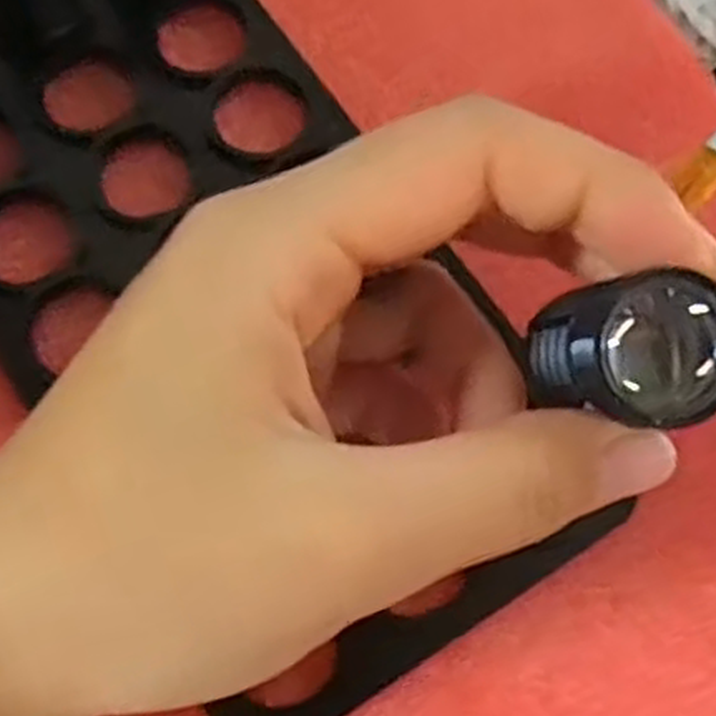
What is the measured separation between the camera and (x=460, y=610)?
0.633 ft

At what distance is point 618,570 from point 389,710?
0.191 ft

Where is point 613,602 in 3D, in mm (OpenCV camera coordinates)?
(54, 52, 201)

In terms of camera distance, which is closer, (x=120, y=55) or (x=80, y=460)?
(x=80, y=460)

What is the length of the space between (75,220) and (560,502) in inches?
5.27

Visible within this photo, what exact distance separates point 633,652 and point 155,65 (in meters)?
0.176

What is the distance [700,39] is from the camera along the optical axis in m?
0.257

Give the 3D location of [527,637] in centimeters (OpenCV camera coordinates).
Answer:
(3.5, 5.8, 19.6)

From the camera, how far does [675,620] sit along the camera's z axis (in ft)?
0.660

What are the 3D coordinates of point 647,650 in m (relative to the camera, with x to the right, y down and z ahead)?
(0.060, 0.061, 0.199)

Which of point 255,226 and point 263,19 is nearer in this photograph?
point 255,226

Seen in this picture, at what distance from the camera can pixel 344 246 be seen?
0.137 metres

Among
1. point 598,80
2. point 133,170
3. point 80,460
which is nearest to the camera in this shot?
point 80,460

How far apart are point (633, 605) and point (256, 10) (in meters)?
0.169

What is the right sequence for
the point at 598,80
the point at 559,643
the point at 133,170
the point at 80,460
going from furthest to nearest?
the point at 598,80 > the point at 133,170 > the point at 559,643 > the point at 80,460

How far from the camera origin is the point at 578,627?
0.652 feet

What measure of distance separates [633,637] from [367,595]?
0.297ft

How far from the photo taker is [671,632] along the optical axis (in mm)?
200

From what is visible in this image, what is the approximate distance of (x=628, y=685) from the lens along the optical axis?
196 mm

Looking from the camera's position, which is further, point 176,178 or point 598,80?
point 598,80

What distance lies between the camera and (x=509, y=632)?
0.195 m

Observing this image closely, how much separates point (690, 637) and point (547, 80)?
0.461 feet

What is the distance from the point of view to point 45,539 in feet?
0.427
